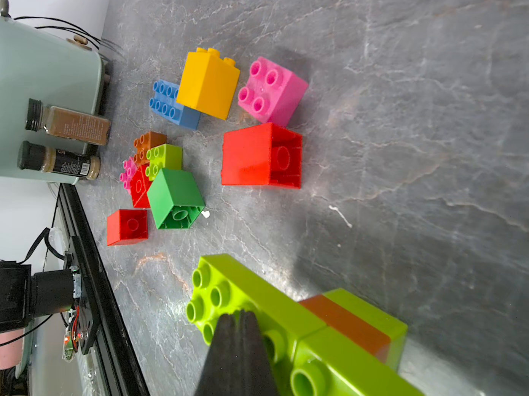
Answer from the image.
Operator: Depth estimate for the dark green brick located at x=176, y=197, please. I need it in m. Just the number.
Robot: 0.205
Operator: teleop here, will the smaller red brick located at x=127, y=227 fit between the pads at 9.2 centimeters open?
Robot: yes
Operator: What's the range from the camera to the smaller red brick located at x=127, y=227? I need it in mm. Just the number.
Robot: 281
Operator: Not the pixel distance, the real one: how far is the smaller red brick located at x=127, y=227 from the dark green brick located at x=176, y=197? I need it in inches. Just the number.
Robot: 4.3
